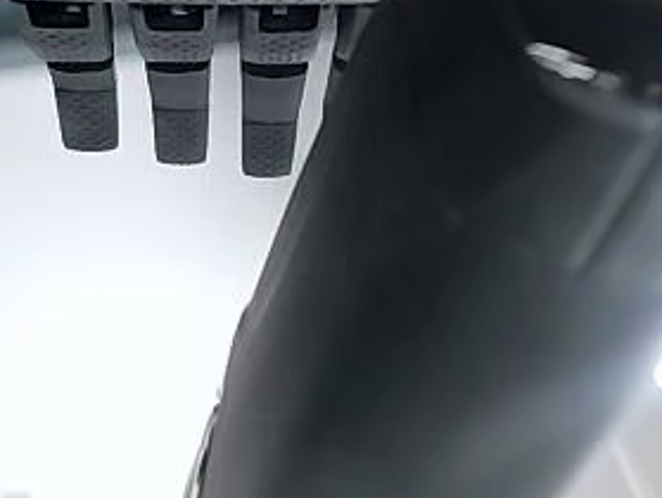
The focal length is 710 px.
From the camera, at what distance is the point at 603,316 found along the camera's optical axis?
0.183 feet

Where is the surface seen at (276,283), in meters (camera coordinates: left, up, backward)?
(0.005, -0.003, -0.067)

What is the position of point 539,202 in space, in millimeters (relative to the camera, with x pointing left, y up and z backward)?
(-14, 3, -51)

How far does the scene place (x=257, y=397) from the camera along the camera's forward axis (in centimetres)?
6.9

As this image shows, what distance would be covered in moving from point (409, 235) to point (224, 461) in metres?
0.037

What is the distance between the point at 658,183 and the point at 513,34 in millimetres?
14

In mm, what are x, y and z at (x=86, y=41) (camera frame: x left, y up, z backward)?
(45, 39, -125)

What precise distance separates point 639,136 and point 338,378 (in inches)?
1.15

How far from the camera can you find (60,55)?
128 millimetres

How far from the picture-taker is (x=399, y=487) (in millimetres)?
65

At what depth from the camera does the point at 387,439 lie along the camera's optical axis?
6.2 centimetres

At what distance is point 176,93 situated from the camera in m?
0.162

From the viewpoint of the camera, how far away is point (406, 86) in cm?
5.3

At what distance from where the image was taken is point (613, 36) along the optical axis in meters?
0.050

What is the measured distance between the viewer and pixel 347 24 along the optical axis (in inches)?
5.41

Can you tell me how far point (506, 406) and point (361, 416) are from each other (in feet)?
0.038
